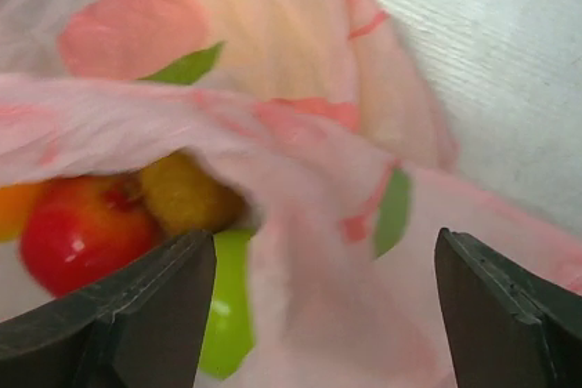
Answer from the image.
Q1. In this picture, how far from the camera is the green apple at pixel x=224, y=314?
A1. approximately 10.3 inches

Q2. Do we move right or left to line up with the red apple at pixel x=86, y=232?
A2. left

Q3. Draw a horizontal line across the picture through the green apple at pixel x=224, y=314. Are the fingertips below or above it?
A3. above

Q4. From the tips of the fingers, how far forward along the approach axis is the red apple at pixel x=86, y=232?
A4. approximately 3.2 inches

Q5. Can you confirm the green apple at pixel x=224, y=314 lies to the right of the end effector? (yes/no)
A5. no

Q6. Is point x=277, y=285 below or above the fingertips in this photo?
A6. below

